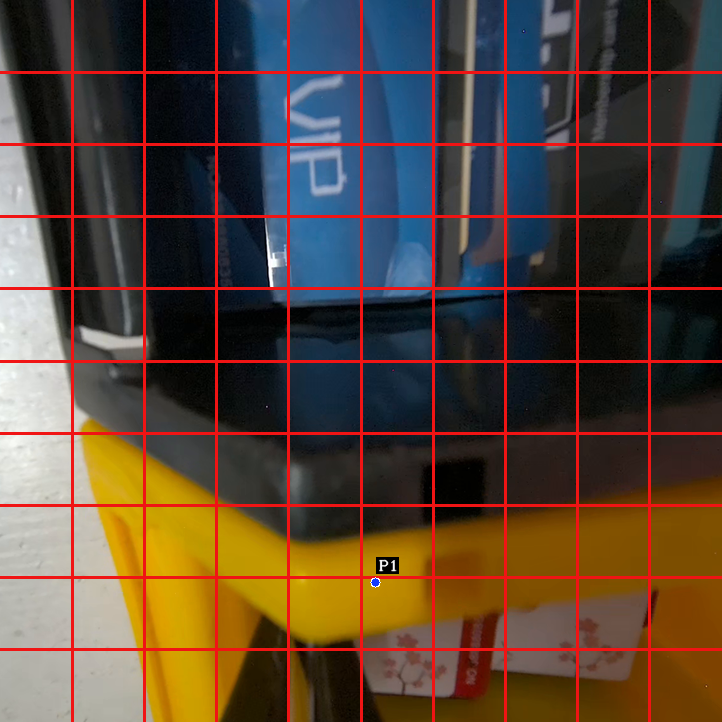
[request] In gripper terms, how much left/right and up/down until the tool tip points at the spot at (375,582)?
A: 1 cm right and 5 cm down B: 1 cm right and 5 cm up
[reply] B
